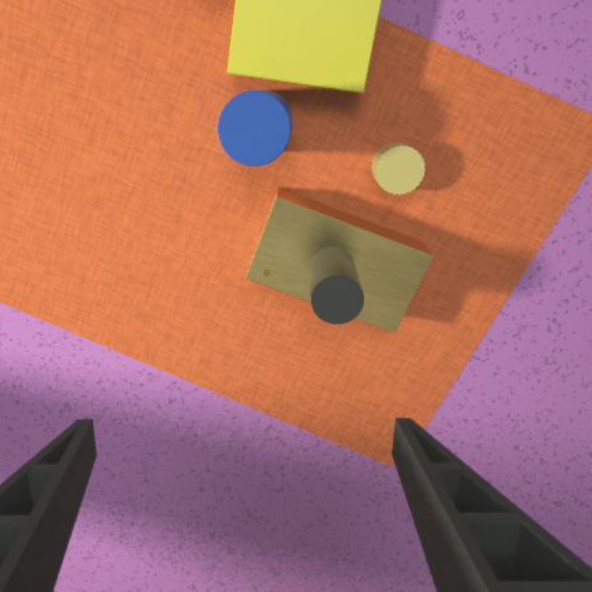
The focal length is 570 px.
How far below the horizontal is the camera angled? 70 deg
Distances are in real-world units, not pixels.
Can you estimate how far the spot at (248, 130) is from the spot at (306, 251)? 9.3 centimetres
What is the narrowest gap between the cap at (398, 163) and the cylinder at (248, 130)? 5.6 centimetres
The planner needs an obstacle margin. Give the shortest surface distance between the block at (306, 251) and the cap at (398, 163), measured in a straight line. 2.5 centimetres
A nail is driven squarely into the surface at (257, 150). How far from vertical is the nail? 0 deg
